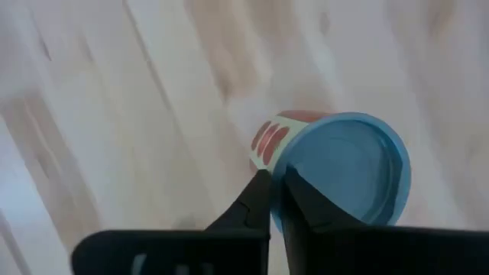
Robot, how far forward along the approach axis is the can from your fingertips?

~0.6 inches

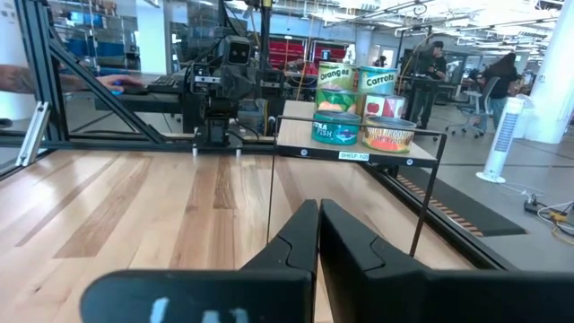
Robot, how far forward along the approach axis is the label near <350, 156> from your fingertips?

~9.2 inches

